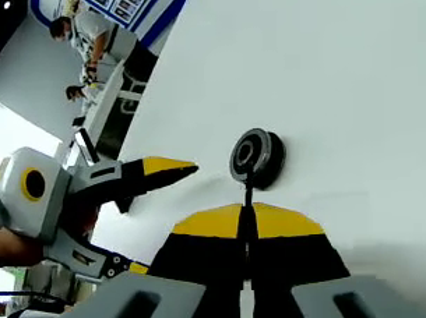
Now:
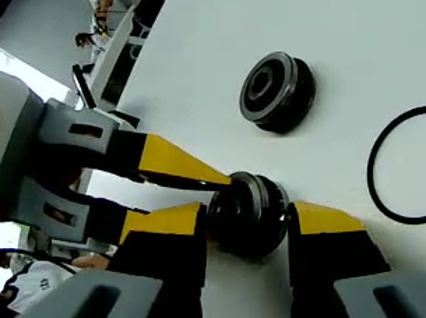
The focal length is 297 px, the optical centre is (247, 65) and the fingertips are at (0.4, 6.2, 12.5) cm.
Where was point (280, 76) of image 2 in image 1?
[258, 147]
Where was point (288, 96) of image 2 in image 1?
[264, 162]
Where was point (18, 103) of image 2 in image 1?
[55, 171]
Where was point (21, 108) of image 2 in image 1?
[57, 174]
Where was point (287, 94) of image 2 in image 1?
[263, 160]
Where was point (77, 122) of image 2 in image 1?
[94, 172]
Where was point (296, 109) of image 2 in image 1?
[272, 169]
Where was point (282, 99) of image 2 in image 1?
[260, 164]
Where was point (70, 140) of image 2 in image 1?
[91, 181]
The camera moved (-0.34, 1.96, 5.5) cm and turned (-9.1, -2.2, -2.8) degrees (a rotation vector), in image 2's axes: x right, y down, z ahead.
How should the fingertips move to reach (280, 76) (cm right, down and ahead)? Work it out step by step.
In image 1: (258, 147)
Lens distortion: too large to triangulate
Estimated depth ≈ 15.3 cm
Right of the camera = (x - centre x) × depth / focal length = (280 - 247) × 15.3 / 297 = 1.7 cm
Down from the camera = (y - centre y) × depth / focal length = (76 - 65) × 15.3 / 297 = 0.6 cm
From the fingertips = (right, down, depth) - fingertips = (1.7, 0.6, 15.3) - (0.4, 6.2, 12.5) = (1.3, -5.6, 2.8) cm
If I closed now, would that point be between the fingertips? no
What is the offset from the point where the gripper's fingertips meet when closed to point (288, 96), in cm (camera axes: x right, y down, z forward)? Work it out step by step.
In image 1: (264, 162)
Lens distortion: small
With the camera's turn undone = (264, 162) rotated by (9.1, 2.2, 2.8) degrees = (271, 113)
Shift in x = 271 - 288 = -17 px
Pixels from centre = 271 - 247 = 24 px
Depth = (focal length × move right - pixels from centre × move ahead) / shift = (297 × (-0.34) - 24 × 5.5) / (-17) = (-100.98 - 132) / (-17) = -232.98 / (-17) = 13.7 cm
Right of the camera = (x - centre x) × depth / focal length = (288 - 247) × 13.7 / 297 = 1.9 cm
Down from the camera = (y - centre y) × depth / focal length = (96 - 65) × 13.7 / 297 = 1.4 cm
From the fingertips = (right, down, depth) - fingertips = (1.9, 1.4, 13.7) - (0.4, 6.2, 12.5) = (1.5, -4.8, 1.2) cm
If I closed now, would that point be between the fingertips? no
